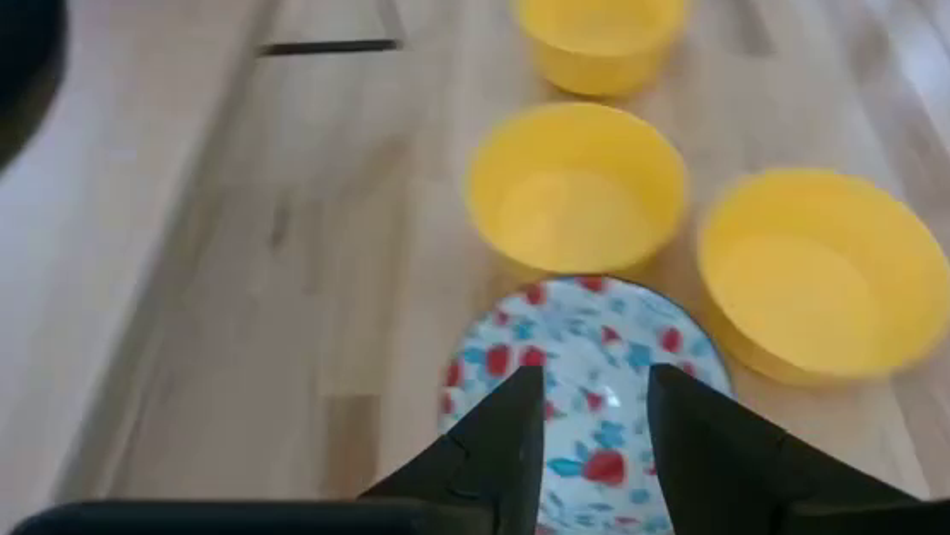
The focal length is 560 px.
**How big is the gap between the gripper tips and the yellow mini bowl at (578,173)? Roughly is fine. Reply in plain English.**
The straight-line distance between the gripper tips and the yellow mini bowl at (578,173) is 26 centimeters.

